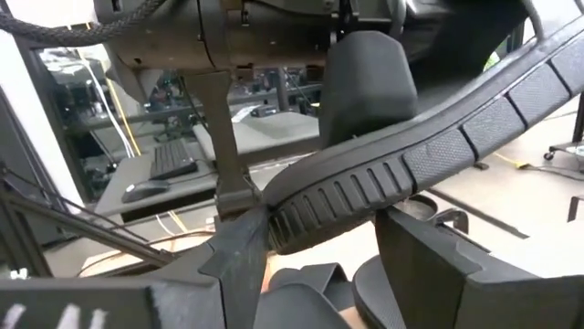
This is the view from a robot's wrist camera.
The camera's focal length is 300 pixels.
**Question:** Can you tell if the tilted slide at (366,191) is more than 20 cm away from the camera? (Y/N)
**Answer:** N

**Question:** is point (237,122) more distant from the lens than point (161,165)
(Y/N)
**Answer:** Y

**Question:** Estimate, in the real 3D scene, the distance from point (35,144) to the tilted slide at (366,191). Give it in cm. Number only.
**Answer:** 373.2

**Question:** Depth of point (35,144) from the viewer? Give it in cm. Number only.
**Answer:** 280.7

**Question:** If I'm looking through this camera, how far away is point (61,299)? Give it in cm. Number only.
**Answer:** 3.5

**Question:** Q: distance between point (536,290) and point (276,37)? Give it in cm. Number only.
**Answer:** 16.5

